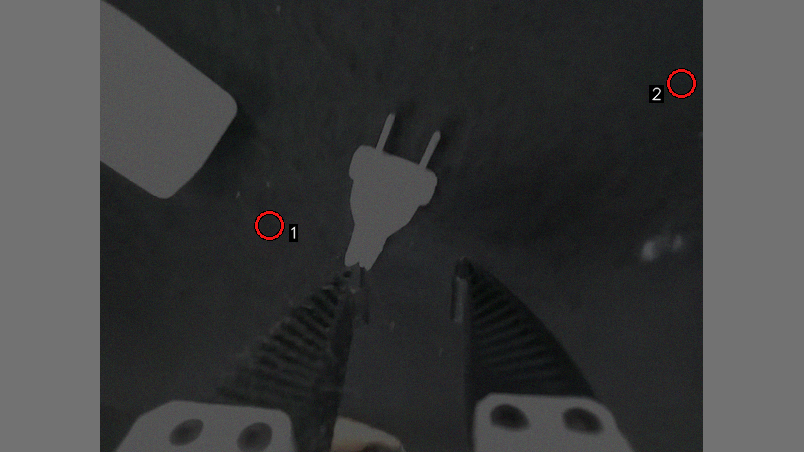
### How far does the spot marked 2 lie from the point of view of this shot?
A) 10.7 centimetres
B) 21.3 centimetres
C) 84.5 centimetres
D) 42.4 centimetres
A

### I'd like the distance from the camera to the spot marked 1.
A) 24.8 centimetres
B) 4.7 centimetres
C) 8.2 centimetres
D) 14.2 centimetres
D

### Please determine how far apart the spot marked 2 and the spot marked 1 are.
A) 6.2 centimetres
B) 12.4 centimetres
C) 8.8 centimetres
B

